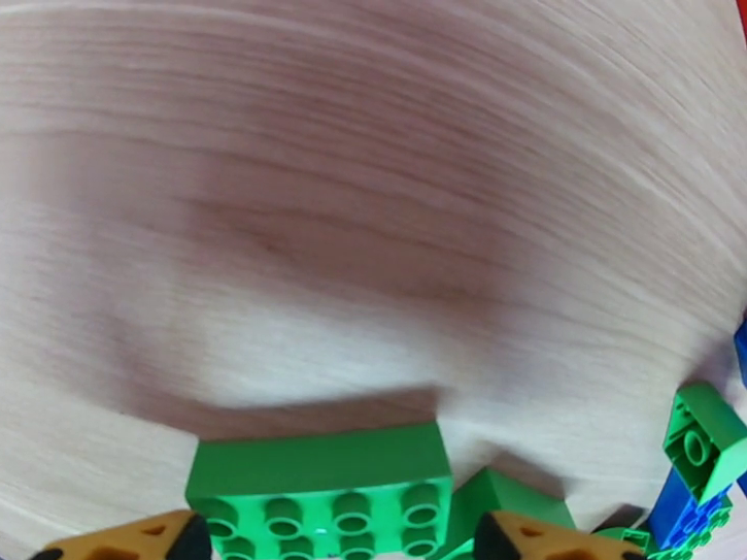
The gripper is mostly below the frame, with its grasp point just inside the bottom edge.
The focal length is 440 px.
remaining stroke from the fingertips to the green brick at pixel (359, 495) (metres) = 0.006
